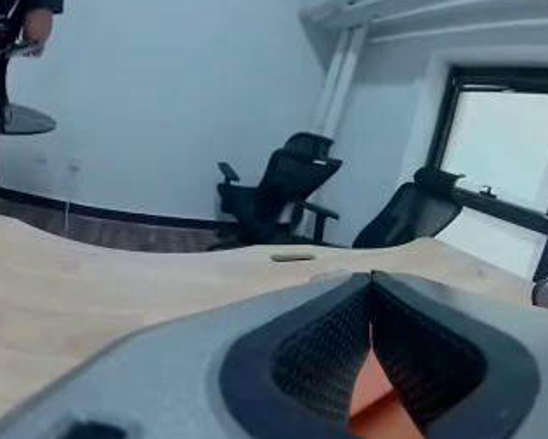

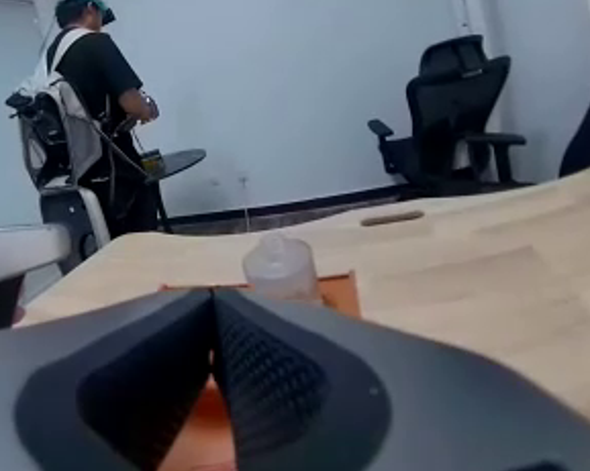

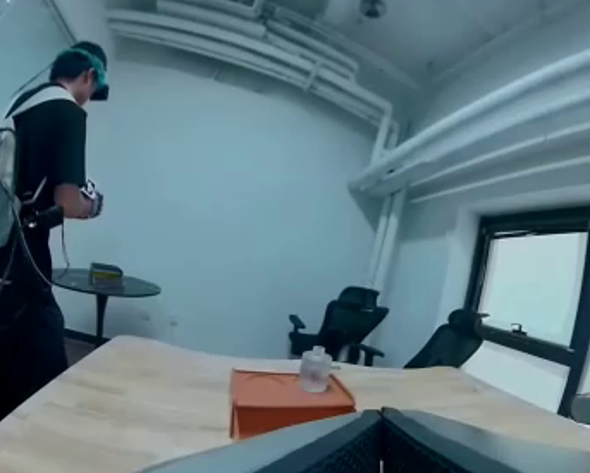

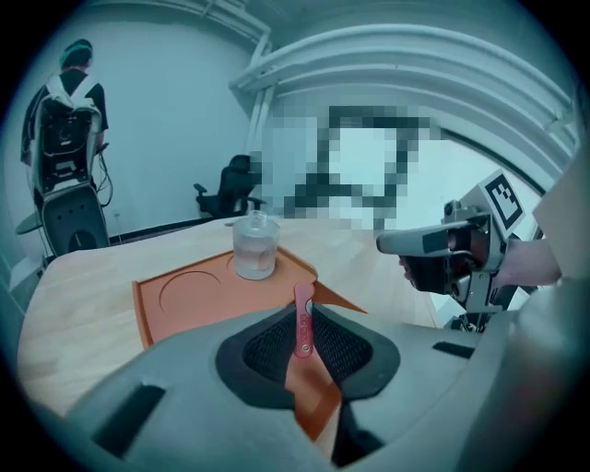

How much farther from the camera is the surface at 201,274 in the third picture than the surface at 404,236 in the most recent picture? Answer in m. 2.20 m
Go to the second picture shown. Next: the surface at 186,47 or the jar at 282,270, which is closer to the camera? the jar at 282,270
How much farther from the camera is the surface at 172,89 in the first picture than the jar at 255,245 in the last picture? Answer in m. 1.59 m
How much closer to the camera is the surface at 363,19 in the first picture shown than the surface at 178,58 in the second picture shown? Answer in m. 0.41 m
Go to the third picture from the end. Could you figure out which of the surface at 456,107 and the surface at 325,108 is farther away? the surface at 325,108
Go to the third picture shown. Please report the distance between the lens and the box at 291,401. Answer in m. 0.44 m
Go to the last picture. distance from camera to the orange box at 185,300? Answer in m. 0.13 m
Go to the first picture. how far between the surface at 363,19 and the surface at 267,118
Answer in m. 1.11 m
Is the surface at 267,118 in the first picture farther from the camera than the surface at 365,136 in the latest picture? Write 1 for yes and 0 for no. 1
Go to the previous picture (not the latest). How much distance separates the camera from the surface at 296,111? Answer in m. 2.64 m
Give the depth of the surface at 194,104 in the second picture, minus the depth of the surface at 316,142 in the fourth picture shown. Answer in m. 0.66 m
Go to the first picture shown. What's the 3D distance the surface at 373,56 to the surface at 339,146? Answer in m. 0.81 m
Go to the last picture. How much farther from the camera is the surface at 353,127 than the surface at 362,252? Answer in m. 0.69 m
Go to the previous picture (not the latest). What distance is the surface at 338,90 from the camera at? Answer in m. 2.37 m
